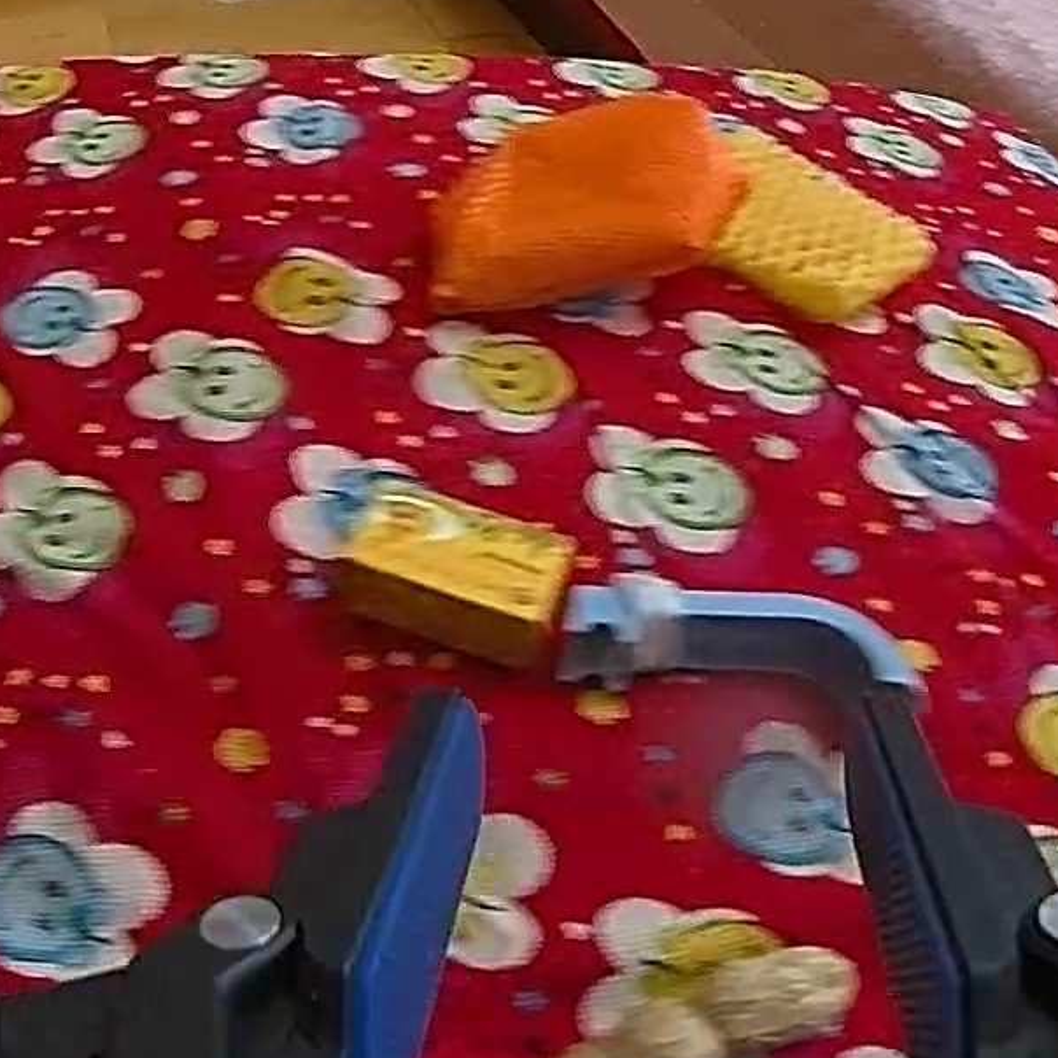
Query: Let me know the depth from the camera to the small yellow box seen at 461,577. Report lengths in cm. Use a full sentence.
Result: The range from the camera to the small yellow box seen at 461,577 is 20.8 centimetres.
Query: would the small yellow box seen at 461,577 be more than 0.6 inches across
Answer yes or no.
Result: Yes
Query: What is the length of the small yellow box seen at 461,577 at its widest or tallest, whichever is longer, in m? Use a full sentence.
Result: Tip to tip, the small yellow box seen at 461,577 measures about 0.043 metres.
